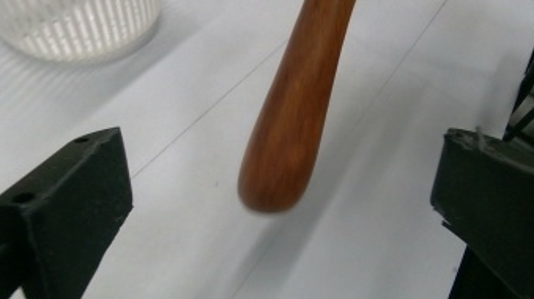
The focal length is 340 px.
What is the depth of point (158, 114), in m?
0.238
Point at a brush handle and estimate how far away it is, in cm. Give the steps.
Pixel: (281, 150)
Opposite edges: (271, 89), (328, 105)
Apparent span = √((328 − 271)² + (105 − 89)²) = 59 px
Physical span ≈ 2.3 cm
Depth = focal length × physical span / apparent span = 340 × 2.3 / 59 = 13.3 cm
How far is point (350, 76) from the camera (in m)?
0.294
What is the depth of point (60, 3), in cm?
20.0
